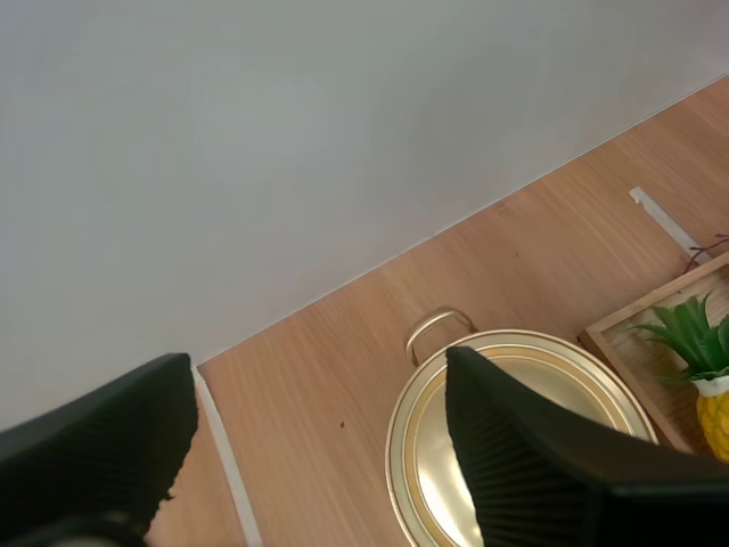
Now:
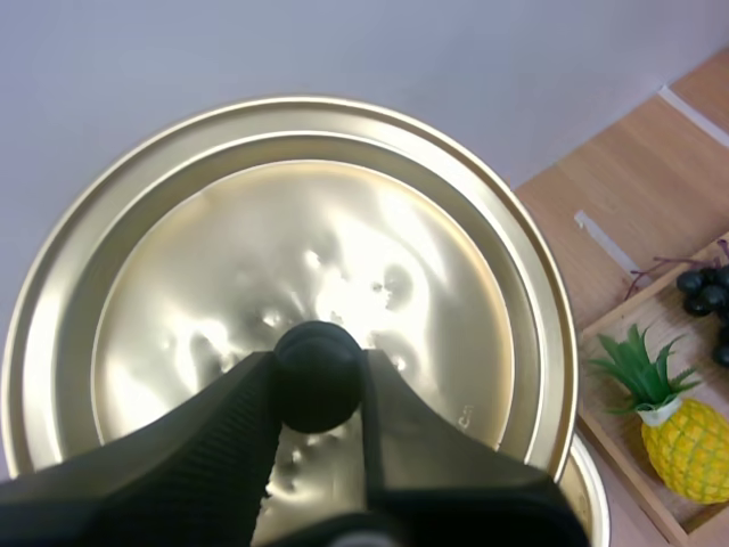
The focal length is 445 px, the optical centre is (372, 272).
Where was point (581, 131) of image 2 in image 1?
[641, 107]
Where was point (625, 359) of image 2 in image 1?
[683, 326]
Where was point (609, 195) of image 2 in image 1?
[669, 173]
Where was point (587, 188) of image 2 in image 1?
[645, 165]
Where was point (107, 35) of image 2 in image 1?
out of view
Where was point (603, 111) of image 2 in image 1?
[666, 86]
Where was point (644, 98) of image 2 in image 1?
[711, 79]
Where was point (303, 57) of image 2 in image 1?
out of view
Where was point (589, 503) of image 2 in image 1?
hidden
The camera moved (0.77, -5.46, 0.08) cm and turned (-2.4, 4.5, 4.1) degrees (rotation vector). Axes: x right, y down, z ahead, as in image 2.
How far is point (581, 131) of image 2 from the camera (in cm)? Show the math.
Match in image 1: (641, 107)
Lens distortion: small
Corrected for the turn = (641, 107) rotated by (2.4, -4.5, -4.1) degrees = (587, 76)
Disparity in y = 76 - 131 = -55 px
Pixels from centre = 76 - 272 = -196 px
Depth = (focal length * move down - pixels from centre * move ahead) / disparity = (445 * (-5.46) - (-196) * 0.08) / (-55) = (-2429.7 - (-15.68)) / (-55) = -2414.02 / (-55) = 43.9 cm
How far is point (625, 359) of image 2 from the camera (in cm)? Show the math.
Match in image 1: (683, 326)
Lens distortion: small
Corrected for the turn = (683, 326) rotated by (2.4, -4.5, -4.1) degrees = (635, 285)
Disparity in y = 285 - 359 = -74 px
Pixels from centre = 285 - 272 = 13 px
Depth = (focal length * move down - pixels from centre * move ahead) / disparity = (445 * (-5.46) - 13 * 0.08) / (-74) = (-2429.7 - 1.04) / (-74) = -2430.74 / (-74) = 32.8 cm
